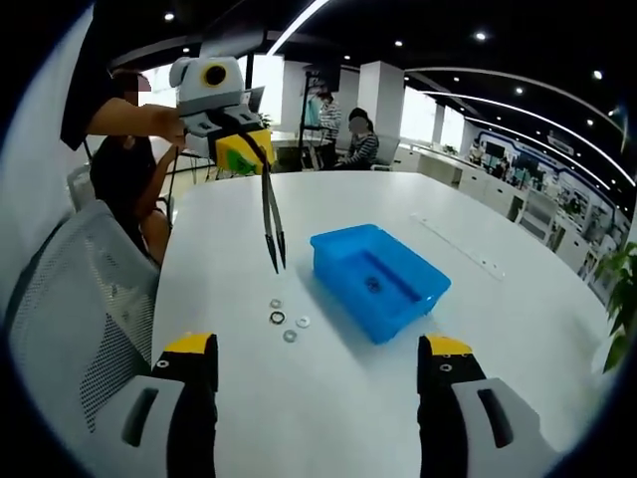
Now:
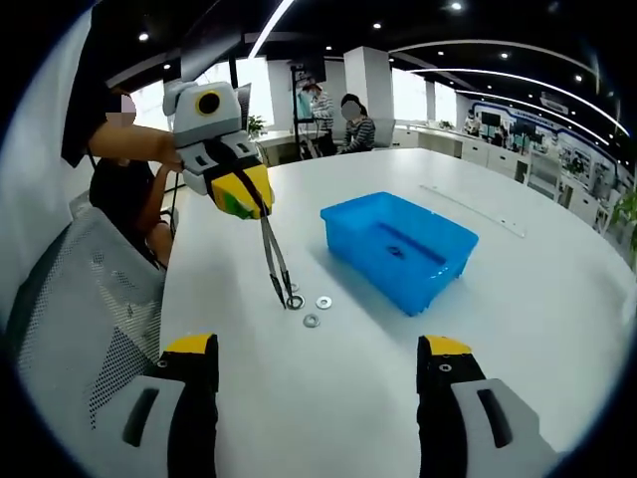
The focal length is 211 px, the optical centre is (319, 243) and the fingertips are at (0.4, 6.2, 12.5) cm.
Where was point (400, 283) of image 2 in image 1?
[373, 313]
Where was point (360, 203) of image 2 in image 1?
[348, 234]
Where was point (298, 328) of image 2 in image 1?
[278, 341]
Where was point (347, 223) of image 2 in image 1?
[333, 252]
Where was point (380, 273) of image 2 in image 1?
[356, 302]
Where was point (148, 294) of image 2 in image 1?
[141, 286]
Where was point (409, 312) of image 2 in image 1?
[376, 340]
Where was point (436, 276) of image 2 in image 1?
[407, 311]
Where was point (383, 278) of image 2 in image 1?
[358, 307]
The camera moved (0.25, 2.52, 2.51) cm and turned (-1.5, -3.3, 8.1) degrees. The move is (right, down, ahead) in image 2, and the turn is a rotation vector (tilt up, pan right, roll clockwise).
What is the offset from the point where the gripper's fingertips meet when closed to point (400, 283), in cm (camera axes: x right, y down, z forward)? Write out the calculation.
In image 1: (373, 313)
Lens distortion: too large to triangulate
Depth ≈ 18.0 cm
Right of the camera ≈ 7.4 cm
Down from the camera ≈ 3.7 cm
Offset = (right, down, depth) − fingertips = (7.4, 3.7, 18.0) − (0.4, 6.2, 12.5) = (7.0, -2.5, 5.5) cm
Is that point where the fingertips would close? no
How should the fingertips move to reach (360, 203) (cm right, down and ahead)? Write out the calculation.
In image 1: (348, 234)
Lens distortion: small
Corrected for the turn = (348, 234) rotated by (1.5, 3.3, -8.1) degrees = (359, 223)
Disparity in y = 223 − 203 = 20 px
Pixels from centre = 223 − 243 = -20 px
Depth = (focal length × move down − pixels from centre × move ahead) ÷ disparity = (211 × 2.52 − (-20) × 2.51) ÷ 20 = (531.72 − (-50.2)) ÷ 20 = 581.92 ÷ 20 = 29.1 cm
Right of the camera ≈ 5.8 cm
Down from the camera ≈ -5.6 cm
Offset = (right, down, depth) − fingertips = (5.8, -5.6, 29.1) − (0.4, 6.2, 12.5) = (5.4, -11.8, 16.6) cm
Is that point where the fingertips would close? no
